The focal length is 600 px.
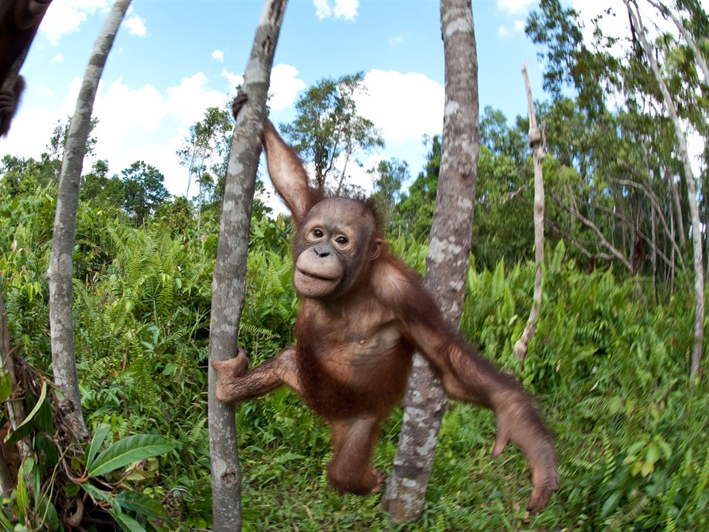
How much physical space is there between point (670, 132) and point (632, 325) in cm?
1321

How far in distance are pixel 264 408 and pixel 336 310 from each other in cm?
149

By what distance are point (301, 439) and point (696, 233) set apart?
17.3 feet

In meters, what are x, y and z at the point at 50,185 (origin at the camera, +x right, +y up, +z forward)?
(-3.37, 0.89, 6.64)

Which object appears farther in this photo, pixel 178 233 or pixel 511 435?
pixel 178 233

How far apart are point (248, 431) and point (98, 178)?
30656 mm

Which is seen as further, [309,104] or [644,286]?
[309,104]

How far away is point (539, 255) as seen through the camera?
209 inches

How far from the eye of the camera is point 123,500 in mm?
2213

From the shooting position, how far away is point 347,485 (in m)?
3.23

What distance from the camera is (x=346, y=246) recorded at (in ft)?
9.18

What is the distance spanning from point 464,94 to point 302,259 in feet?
4.45

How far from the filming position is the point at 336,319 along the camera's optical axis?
3.07 metres

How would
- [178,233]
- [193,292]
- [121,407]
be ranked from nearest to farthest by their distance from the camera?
[121,407] → [193,292] → [178,233]

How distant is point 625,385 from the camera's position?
4.76 m

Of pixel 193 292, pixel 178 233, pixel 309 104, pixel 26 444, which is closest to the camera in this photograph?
pixel 26 444

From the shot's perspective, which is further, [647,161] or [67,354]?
[647,161]

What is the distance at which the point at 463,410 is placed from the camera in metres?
4.36

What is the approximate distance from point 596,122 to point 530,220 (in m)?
4.00

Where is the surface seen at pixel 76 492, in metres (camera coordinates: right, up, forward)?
(-1.01, -0.82, 2.18)

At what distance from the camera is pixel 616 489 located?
10.6 ft

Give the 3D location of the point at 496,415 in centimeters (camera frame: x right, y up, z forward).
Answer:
(54, -57, 232)

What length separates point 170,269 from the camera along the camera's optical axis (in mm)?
4898
